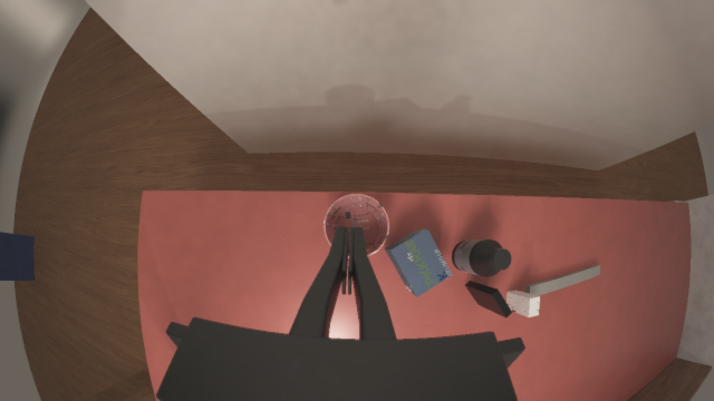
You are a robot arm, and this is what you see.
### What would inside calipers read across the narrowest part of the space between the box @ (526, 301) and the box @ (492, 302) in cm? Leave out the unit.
5

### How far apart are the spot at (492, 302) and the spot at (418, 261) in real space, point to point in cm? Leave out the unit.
14

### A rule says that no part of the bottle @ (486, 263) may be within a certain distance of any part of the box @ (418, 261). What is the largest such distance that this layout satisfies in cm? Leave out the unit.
3

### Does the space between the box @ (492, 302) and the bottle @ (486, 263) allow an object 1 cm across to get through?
Yes.

